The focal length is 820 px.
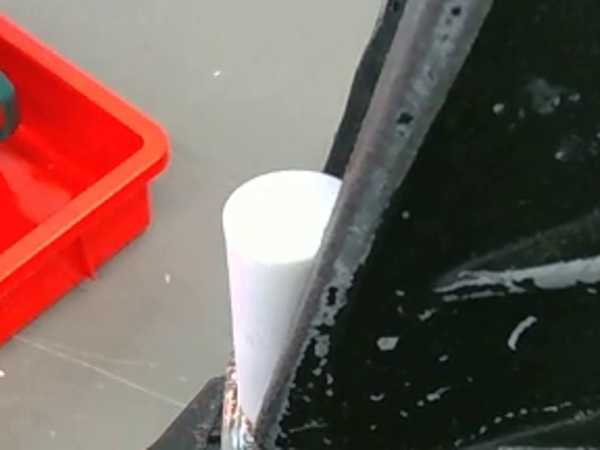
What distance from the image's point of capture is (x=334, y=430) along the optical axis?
0.273 feet

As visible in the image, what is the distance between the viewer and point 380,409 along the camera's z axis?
0.080 m

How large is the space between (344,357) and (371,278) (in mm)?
10

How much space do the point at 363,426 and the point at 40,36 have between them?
2.030 feet

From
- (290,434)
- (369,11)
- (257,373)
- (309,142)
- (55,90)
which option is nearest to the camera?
(290,434)

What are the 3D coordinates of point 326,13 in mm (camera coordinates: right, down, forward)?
(21, -170, 674)

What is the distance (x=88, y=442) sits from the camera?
43.8 cm

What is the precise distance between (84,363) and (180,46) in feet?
0.914

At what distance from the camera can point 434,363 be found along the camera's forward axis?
0.075m

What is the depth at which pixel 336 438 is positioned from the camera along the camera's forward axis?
84mm

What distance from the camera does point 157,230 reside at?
530mm

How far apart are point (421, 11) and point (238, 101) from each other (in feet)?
1.832

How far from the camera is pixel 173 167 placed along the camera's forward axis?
565 mm

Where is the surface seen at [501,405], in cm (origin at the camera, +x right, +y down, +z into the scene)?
(1.9, 1.7, 7.6)

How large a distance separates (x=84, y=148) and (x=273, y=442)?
46.7 centimetres

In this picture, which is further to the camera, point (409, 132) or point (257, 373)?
point (257, 373)

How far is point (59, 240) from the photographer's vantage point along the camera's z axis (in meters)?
0.430

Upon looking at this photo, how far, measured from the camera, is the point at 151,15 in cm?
66.2

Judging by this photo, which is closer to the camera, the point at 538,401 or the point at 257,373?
the point at 538,401

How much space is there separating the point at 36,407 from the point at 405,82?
1.429ft

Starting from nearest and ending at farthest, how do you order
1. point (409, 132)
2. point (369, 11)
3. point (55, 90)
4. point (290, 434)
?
point (409, 132) → point (290, 434) → point (55, 90) → point (369, 11)

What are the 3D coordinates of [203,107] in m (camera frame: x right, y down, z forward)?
(-0.070, -0.085, 0.601)
